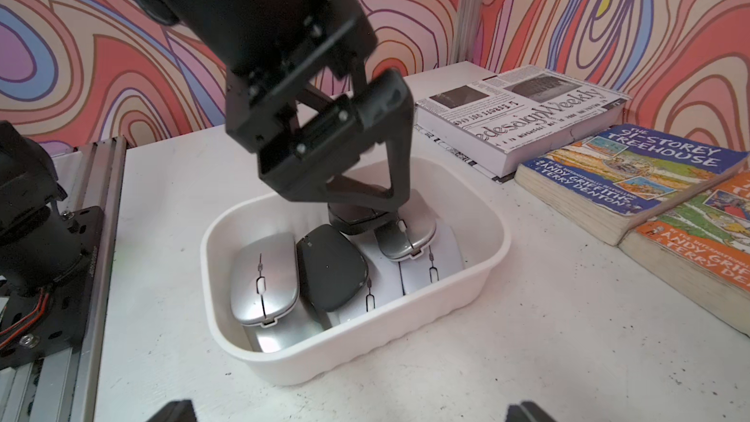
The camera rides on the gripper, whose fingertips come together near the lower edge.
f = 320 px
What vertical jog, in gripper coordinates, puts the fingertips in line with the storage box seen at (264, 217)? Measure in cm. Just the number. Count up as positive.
-4.5
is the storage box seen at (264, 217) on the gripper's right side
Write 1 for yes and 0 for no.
0
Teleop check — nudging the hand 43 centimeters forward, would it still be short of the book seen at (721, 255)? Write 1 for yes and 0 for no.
0
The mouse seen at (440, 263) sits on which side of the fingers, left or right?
right
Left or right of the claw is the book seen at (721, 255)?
right
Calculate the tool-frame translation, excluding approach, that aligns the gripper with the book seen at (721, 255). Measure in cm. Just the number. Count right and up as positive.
(31.4, -4.9)
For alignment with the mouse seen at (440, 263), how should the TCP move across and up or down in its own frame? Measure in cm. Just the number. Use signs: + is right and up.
(7.5, -6.4)
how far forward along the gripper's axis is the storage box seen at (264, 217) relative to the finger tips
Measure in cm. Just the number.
24.6
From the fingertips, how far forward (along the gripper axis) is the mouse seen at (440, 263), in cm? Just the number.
19.2
